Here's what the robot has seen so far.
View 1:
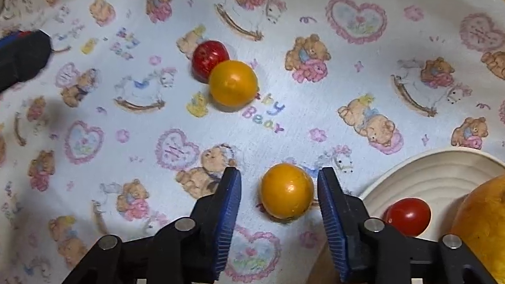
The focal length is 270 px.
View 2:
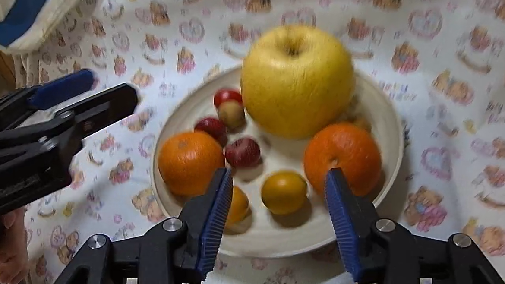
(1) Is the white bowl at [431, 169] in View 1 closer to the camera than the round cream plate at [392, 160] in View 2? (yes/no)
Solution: yes
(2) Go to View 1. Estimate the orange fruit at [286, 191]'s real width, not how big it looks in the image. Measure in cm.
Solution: 3 centimeters
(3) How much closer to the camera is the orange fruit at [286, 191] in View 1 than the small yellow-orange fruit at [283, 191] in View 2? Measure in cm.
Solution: 3 centimeters
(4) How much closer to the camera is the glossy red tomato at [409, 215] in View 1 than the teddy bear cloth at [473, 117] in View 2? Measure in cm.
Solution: 11 centimeters
